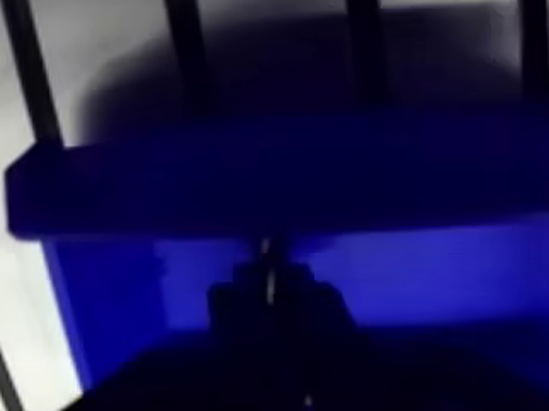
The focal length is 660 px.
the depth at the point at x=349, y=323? 5.9 inches
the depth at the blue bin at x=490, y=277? 8.0 inches
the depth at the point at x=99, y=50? 7.2 inches
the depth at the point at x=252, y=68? 7.2 inches
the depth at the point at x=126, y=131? 7.6 inches
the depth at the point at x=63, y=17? 7.0 inches
